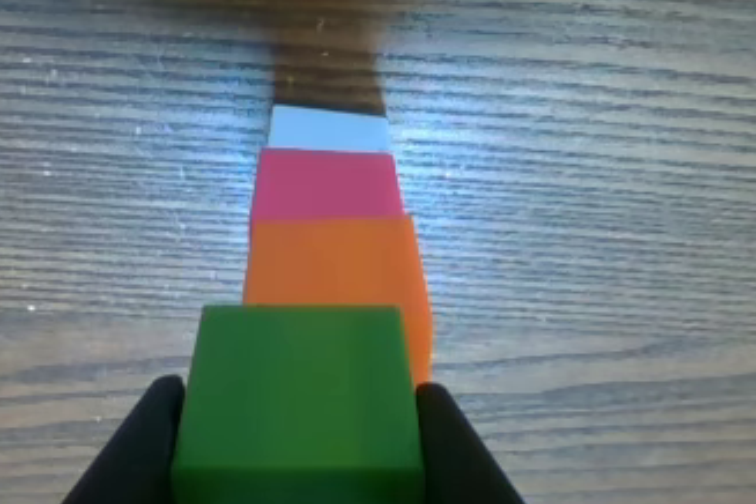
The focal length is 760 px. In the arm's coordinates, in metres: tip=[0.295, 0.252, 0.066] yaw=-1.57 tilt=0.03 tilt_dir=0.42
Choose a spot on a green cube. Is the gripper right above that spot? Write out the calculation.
Green cube: pixel (299, 470)
Spot straight below the gripper: (310, 422)
Gap right in the image ≈ -0.001 m
Gap up in the image ≈ 0.012 m (as if seen from straight overhead; perspective puts the point's pixel below the landing spot)
Image right, in the arm's axes = (cos(yaw), sin(yaw)) = (cos(-1.57), sin(-1.57)) = (0.001, -1.000)
Image up, in the arm's axes = (-sin(yaw), cos(yaw)) = (1.000, 0.001)
Move = gap right * image right + gap up * image up = -0.001 * (0.001, -1.000) + 0.012 * (1.000, 0.001) = (0.012, 0.001) m
Goal = tip + move = (0.295, 0.252) + (0.012, 0.001) = (0.307, 0.253) m
Distance to move = sqrt(0.012^2 + 0.001^2) = 0.012 m
Lined up (within 0.02 m)? 0.012 < 0.02, so yes
